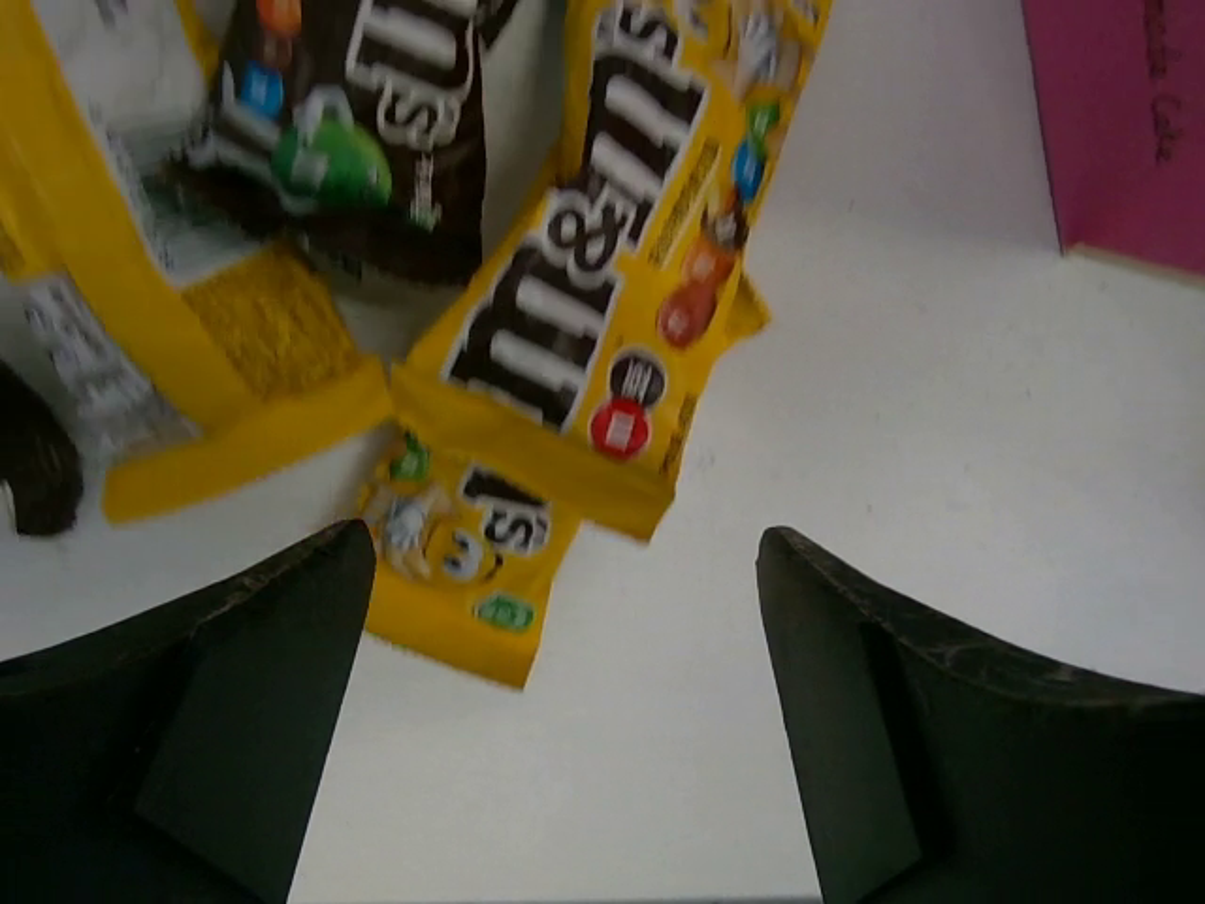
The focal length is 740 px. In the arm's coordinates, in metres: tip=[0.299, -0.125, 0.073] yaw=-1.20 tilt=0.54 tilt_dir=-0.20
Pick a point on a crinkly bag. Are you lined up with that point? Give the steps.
Crinkly bag: at (341, 130)
Where the gripper would land: (548, 517)
Gap right in the picture ≈ -0.032 m
Gap up in the picture ≈ 0.076 m
Picture right, in the arm's axes = (cos(yaw), sin(yaw)) = (cos(-1.20), sin(-1.20)) = (0.362, -0.932)
Picture up, in the arm's axes = (-sin(yaw), cos(yaw)) = (0.932, 0.362)
Move = gap right × picture right + gap up × picture up = -0.032 × (0.362, -0.932) + 0.076 × (0.932, 0.362) = (0.059, 0.057) m
Goal = tip + move = (0.299, -0.125) + (0.059, 0.057) = (0.358, -0.068) m
Length of the move = √(0.059² + 0.057²) = 0.082 m
Lined up (within 0.02 m)? 0.082 ≥ 0.02, so no
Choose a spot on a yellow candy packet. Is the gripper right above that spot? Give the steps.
Yellow candy packet: at (471, 550)
Where the gripper would land: (548, 517)
Gap right in the picture ≈ -0.014 m
Gap up in the picture ≈ -0.018 m
Picture right, in the arm's axes = (cos(yaw), sin(yaw)) = (cos(-1.20), sin(-1.20)) = (0.362, -0.932)
Picture up, in the arm's axes = (-sin(yaw), cos(yaw)) = (0.932, 0.362)
Move = gap right × picture right + gap up × picture up = -0.014 × (0.362, -0.932) + (-0.018) × (0.932, 0.362) = (-0.022, 0.007) m
Goal = tip + move = (0.299, -0.125) + (-0.022, 0.007) = (0.277, -0.118) m
Length of the move = √((-0.022)² + 0.007²) = 0.023 m
Lined up (within 0.02 m)? 0.023 ≥ 0.02, so no
